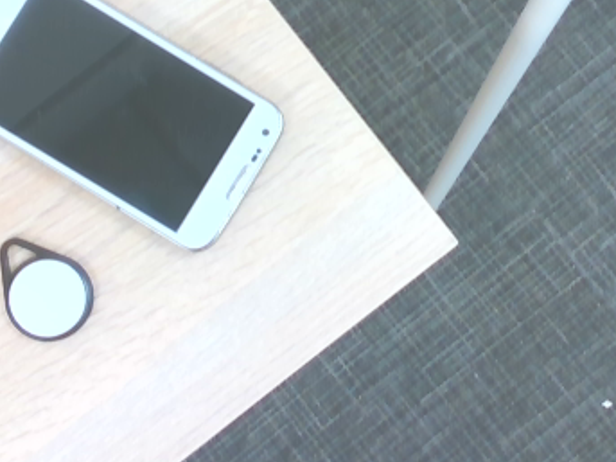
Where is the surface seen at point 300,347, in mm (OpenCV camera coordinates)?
(-3, 47, 441)

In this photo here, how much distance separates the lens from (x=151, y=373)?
0.44 m

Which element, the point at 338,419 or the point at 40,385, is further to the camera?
the point at 338,419

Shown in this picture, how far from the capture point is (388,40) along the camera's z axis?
119.5 centimetres

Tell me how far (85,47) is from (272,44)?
0.243 ft

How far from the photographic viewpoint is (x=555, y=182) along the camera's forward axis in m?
1.17

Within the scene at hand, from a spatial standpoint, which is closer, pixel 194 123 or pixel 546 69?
pixel 194 123

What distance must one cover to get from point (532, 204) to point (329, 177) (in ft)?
2.53

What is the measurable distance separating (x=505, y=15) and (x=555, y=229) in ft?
0.80

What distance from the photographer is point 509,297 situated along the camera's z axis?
3.851 ft

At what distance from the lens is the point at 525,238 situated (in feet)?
3.85

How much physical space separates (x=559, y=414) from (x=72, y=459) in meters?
0.82

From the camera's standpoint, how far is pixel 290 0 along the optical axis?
1198mm

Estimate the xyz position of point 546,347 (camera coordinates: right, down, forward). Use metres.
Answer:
(0.255, 0.124, 1.175)

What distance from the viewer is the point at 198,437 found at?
0.44 m

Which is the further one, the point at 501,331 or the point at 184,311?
the point at 501,331

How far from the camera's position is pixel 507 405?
1.18 metres

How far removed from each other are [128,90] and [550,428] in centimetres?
85.8

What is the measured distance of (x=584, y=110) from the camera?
1171mm

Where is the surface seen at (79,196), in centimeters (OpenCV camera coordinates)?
(-9.1, -1.4, 43.7)

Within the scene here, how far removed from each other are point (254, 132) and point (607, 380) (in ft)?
2.76
